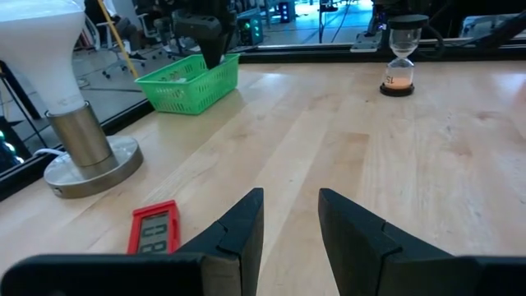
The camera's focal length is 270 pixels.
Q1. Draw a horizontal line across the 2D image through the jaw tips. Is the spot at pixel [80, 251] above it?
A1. no

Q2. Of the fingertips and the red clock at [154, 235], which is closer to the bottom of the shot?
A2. the red clock at [154, 235]

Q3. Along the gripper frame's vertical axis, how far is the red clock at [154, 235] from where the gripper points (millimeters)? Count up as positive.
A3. -71

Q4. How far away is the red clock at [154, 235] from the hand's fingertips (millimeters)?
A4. 135

